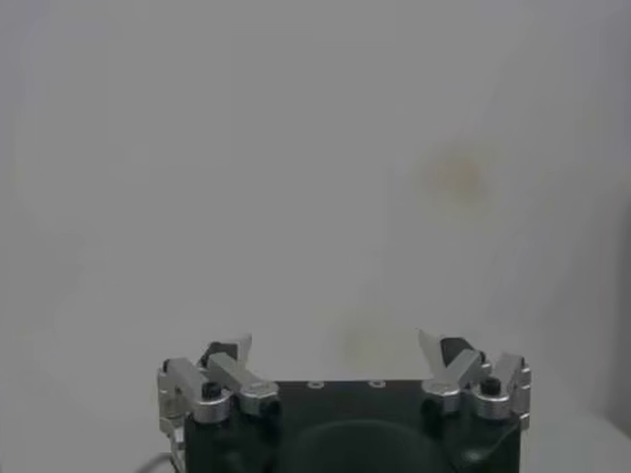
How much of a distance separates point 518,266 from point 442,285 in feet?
0.314

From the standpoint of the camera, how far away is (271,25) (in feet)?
1.642

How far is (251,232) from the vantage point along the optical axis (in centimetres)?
51.5

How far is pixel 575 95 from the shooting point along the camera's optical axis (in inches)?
19.76

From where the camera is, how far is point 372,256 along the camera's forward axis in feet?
1.687

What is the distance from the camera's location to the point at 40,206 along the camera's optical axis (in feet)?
1.717

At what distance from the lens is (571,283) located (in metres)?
0.514

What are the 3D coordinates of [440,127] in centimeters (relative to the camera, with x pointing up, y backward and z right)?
(12.9, -50.5, 14.8)

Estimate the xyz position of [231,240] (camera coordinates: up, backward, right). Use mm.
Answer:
(-6, -516, -101)

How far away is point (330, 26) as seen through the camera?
49.9 centimetres

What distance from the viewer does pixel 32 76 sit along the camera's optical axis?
51.1 cm

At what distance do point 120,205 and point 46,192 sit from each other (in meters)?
0.094

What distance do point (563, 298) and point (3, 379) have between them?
2.366ft

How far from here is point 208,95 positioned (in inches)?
19.94

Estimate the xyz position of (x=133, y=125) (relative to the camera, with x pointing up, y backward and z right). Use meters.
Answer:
(0.134, -0.510, -0.220)

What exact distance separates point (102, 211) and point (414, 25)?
0.436 metres

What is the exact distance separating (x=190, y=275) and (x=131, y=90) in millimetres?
233

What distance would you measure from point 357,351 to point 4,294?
1.496ft
